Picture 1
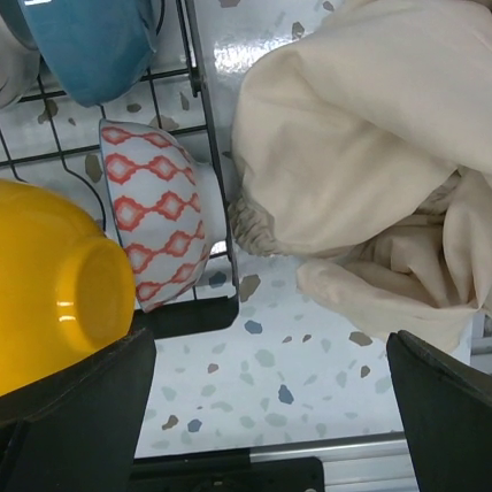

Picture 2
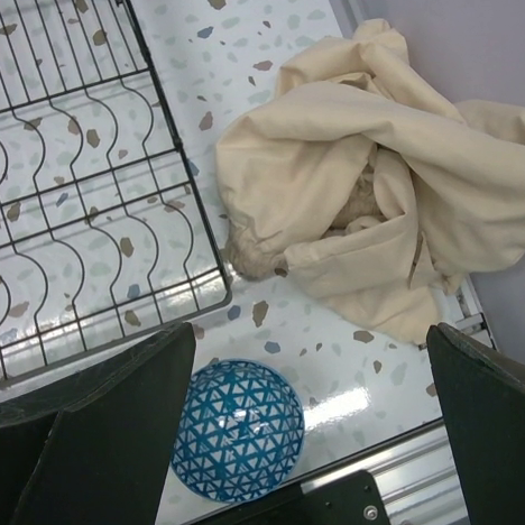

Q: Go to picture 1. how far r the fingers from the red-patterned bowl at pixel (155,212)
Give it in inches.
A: 4.4 inches
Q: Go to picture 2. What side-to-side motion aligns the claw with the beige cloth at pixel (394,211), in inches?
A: right 2.7 inches
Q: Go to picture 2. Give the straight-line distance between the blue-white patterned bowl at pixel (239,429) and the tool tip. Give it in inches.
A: 9.1 inches
